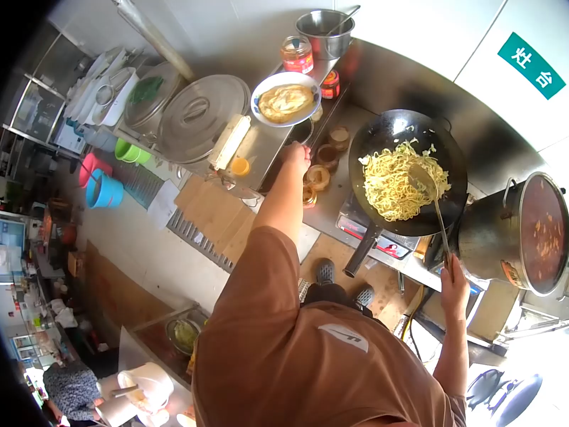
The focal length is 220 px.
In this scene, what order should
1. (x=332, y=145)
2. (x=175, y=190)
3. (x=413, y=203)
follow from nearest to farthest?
(x=413, y=203) → (x=332, y=145) → (x=175, y=190)

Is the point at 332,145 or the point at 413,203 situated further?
the point at 332,145

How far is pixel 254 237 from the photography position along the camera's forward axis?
0.353 m

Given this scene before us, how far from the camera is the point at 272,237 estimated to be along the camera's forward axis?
13.96 inches

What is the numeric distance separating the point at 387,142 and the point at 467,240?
0.433m

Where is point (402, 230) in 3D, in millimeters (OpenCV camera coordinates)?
(328, 46, 551)

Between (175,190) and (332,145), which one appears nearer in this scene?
(332,145)

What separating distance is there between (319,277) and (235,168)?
3.094ft

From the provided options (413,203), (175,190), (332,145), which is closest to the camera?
(413,203)

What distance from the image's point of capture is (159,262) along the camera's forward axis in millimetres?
1525

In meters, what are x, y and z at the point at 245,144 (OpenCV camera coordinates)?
(-0.095, -0.163, 0.503)

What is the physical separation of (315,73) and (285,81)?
0.345ft

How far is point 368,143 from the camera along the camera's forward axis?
0.603 meters

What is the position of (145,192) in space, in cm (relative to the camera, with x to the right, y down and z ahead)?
(-118.3, -17.9, 159.0)

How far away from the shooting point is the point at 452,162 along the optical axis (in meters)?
0.520

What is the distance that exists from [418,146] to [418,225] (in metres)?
0.262

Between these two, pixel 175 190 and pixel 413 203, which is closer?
pixel 413 203

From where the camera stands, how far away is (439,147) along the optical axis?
55.2 centimetres

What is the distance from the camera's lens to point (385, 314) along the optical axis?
1.154m

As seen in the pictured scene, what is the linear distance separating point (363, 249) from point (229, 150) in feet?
1.306

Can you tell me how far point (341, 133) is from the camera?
738 millimetres

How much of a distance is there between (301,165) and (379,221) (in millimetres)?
258

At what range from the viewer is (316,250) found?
130.1cm
